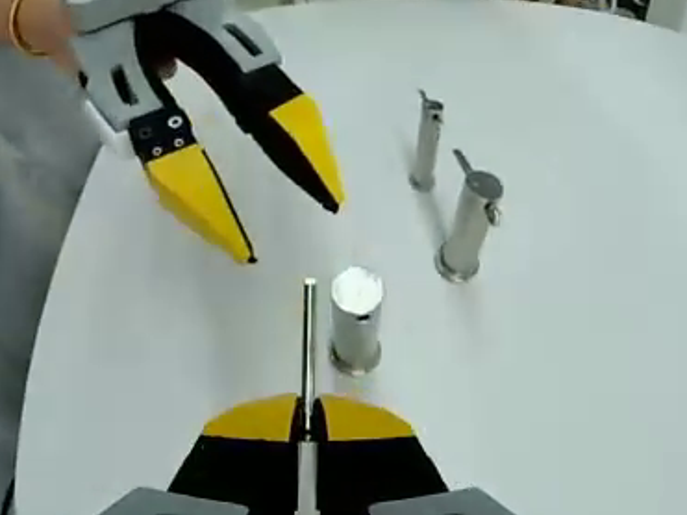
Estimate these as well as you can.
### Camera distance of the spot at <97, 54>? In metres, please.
0.13 m

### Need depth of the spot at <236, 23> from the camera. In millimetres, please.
153 mm

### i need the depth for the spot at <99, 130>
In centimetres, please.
13 cm

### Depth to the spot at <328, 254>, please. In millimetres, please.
229 mm

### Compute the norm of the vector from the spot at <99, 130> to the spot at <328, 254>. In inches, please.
6 in

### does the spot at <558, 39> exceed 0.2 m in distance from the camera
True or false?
true

